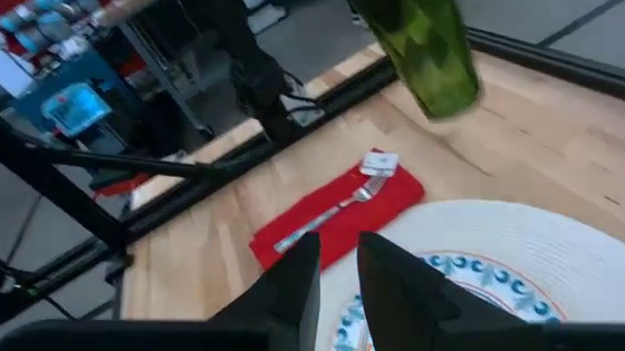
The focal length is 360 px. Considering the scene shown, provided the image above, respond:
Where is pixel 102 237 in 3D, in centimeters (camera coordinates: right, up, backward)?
(-37.6, -11.1, -62.7)

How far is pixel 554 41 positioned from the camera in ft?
5.96

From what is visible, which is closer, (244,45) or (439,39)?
(439,39)

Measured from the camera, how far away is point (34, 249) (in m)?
2.43

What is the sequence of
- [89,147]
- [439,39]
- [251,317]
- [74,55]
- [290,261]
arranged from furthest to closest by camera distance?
[89,147], [74,55], [439,39], [290,261], [251,317]

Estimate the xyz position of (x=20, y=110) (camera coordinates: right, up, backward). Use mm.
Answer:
(-1673, 371, -2010)

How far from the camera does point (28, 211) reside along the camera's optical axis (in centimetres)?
295.6

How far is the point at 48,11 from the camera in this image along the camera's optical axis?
1974 millimetres

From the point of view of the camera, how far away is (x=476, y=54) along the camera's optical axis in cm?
64.2

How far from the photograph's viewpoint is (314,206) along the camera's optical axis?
51.0 centimetres

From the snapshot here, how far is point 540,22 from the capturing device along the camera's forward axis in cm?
196.4

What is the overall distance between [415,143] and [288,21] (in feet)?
11.47

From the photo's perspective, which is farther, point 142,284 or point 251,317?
point 142,284

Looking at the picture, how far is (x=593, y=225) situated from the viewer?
1.157ft

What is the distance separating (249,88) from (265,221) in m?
0.21

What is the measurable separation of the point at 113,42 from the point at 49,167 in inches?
87.78

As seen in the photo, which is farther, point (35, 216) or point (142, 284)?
point (35, 216)

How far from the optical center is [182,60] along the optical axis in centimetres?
317.6

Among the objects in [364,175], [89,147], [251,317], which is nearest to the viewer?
[251,317]

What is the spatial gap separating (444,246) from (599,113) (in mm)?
262

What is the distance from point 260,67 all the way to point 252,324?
564mm

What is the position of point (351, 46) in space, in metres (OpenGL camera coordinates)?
(0.277, 0.938, -2.642)

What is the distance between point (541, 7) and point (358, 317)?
2360 millimetres
